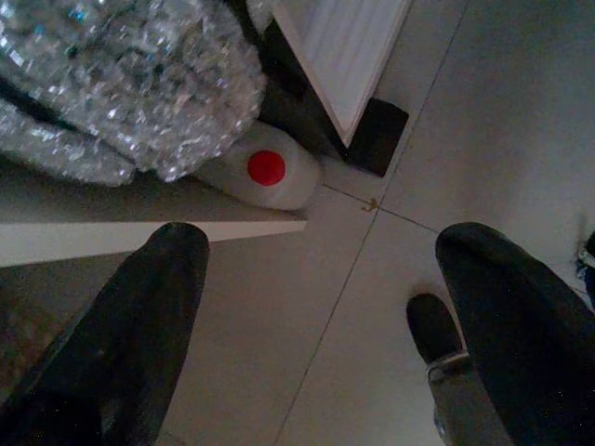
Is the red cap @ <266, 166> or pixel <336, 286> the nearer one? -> red cap @ <266, 166>
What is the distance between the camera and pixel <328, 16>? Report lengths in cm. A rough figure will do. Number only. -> 58
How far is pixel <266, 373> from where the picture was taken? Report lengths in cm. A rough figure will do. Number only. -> 70
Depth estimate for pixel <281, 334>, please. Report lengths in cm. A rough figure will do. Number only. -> 69
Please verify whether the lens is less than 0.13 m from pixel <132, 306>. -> Yes
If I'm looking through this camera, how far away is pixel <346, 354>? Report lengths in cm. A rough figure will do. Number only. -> 67
